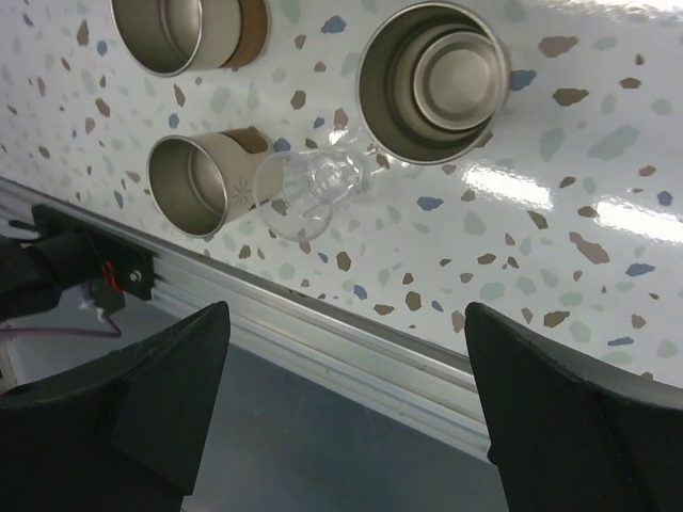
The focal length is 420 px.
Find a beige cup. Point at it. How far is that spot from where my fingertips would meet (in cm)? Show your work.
Where the fingertips would meet: at (346, 313), depth ~ 14.9 cm
Beige cup: at (200, 175), depth ~ 35.8 cm
Ahead = object depth - fingertip depth = 35.8 - 14.9 = 20.9 cm
Right of the fingertips ~ -12.7 cm
Down from the fingertips ~ -9.2 cm
Straight-line distance = sqrt(ahead**2 + right**2 + down**2) = sqrt(20.9**2 + (-12.7)**2 + (-9.2)**2) = 26.1 cm
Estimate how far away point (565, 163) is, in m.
0.27
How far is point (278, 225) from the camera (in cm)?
37.4
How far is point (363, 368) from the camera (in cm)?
41.4
